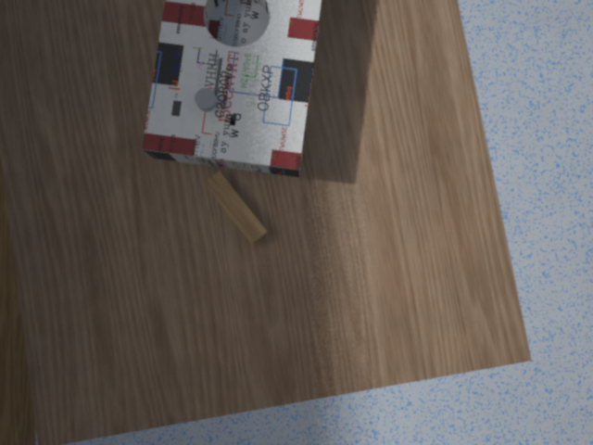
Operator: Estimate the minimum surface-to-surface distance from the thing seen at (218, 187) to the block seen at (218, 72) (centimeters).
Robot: 0.5 cm
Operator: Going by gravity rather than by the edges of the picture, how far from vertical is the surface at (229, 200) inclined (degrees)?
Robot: 90 degrees
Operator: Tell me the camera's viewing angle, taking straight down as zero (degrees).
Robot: 5 degrees
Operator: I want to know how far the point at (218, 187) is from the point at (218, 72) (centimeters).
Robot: 9.0 cm
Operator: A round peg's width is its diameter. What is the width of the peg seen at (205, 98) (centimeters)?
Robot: 1.6 cm
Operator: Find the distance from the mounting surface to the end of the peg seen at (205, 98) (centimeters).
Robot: 0.9 cm
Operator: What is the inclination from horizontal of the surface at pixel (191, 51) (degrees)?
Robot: 0 degrees
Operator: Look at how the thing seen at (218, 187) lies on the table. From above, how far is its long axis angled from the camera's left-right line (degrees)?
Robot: 51 degrees
